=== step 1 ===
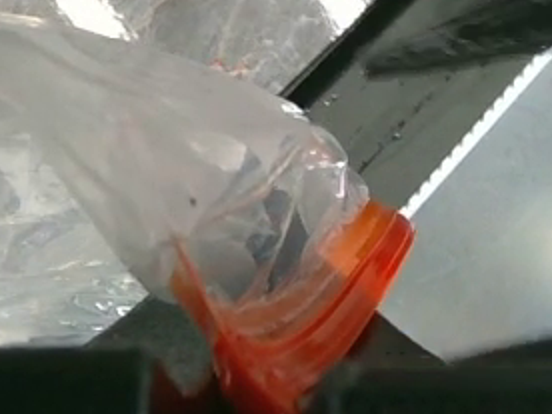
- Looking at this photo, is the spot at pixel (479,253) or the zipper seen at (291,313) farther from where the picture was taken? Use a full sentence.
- For the spot at pixel (479,253) versus the zipper seen at (291,313), the deeper object is the spot at pixel (479,253).
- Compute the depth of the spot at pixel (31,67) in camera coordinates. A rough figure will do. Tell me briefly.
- The depth of the spot at pixel (31,67) is 12 in.
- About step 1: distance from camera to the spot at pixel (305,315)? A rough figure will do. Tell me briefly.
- The spot at pixel (305,315) sits 4 in from the camera.
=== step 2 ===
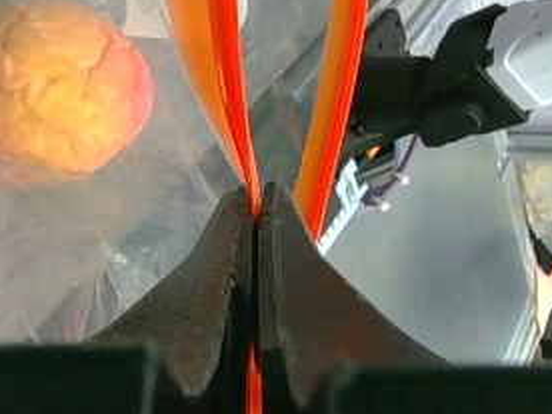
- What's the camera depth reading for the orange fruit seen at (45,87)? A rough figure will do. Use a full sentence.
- Measured from the camera, the orange fruit seen at (45,87) is 11 in away.
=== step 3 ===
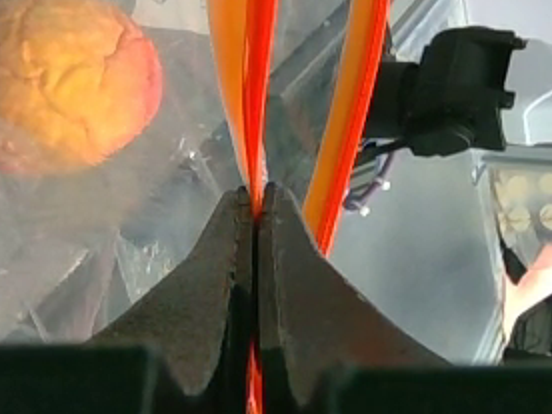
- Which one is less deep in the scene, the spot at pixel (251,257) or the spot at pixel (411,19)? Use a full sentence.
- Comparing the spot at pixel (251,257) with the spot at pixel (411,19), the nearer to the camera is the spot at pixel (251,257).
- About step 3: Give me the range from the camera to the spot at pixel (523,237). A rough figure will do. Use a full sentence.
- Along the camera's viewing axis, the spot at pixel (523,237) is 39 in out.
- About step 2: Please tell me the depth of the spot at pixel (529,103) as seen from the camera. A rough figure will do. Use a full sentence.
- The image puts the spot at pixel (529,103) at a depth of 21 in.
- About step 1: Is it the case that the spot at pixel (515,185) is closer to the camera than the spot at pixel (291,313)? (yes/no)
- no
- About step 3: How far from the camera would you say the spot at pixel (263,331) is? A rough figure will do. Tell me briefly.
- The spot at pixel (263,331) sits 3 in from the camera.
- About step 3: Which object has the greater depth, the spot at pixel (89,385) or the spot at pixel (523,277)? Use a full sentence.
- Given the spot at pixel (89,385) and the spot at pixel (523,277), the farther one from the lens is the spot at pixel (523,277).
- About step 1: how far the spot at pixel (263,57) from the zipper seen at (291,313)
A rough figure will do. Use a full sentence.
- The real-world distance between the spot at pixel (263,57) and the zipper seen at (291,313) is approximately 11 in.
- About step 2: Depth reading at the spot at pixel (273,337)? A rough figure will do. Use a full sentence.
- From the lens, the spot at pixel (273,337) is about 3 in away.
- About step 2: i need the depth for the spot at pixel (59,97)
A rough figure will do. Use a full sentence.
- By my estimate, the spot at pixel (59,97) is 11 in from the camera.
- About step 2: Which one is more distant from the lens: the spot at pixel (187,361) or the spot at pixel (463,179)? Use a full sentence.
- Between the spot at pixel (187,361) and the spot at pixel (463,179), the one lying at greater depth is the spot at pixel (463,179).
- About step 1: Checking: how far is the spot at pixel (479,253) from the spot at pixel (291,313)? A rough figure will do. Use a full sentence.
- A straight line from the spot at pixel (479,253) to the spot at pixel (291,313) would be 20 in long.
